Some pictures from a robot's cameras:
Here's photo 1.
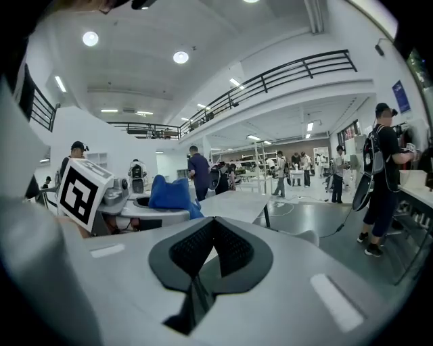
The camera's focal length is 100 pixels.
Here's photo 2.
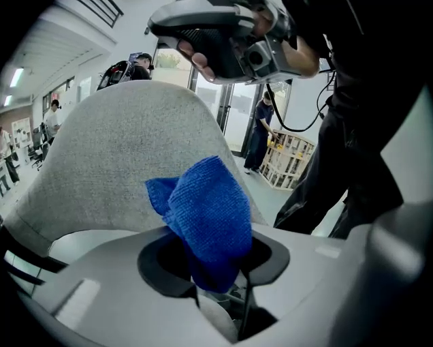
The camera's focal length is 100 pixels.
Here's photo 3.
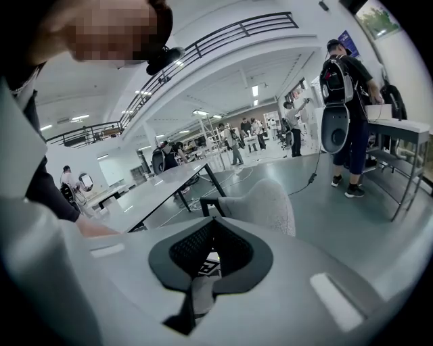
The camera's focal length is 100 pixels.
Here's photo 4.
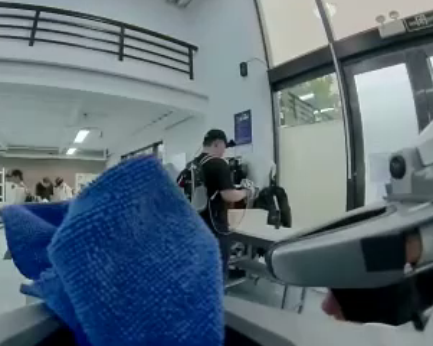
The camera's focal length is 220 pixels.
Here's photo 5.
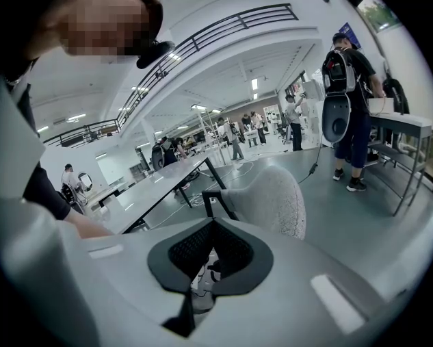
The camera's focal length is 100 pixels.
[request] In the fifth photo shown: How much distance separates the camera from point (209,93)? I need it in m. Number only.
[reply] 3.58
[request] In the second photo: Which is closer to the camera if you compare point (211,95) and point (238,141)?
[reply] point (211,95)
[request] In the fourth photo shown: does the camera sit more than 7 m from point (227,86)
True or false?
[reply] false
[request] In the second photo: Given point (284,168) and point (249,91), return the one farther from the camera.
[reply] point (249,91)
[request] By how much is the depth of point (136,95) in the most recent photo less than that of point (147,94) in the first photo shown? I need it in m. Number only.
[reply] 1.50
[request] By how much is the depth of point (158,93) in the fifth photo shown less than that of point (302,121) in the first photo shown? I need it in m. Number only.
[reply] 0.64
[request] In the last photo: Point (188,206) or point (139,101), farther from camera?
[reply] point (139,101)
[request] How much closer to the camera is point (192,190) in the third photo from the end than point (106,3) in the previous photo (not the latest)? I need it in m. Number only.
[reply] 0.52
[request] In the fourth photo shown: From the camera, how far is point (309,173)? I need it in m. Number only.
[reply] 2.73
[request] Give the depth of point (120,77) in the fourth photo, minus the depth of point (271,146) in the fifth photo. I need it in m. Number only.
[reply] -1.17
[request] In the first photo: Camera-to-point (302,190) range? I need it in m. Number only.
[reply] 3.37
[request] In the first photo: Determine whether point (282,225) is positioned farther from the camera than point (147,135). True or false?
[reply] false
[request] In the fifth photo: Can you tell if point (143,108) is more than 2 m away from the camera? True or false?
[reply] true
